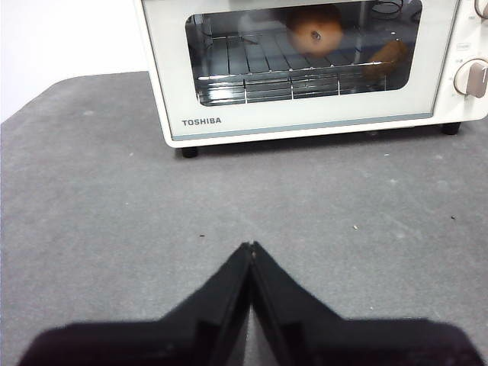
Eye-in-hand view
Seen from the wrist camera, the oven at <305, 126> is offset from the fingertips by 6 centimeters to the right.
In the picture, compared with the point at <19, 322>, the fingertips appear higher.
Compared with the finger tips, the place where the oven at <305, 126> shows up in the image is higher.
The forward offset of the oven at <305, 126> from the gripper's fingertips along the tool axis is 27 centimeters.
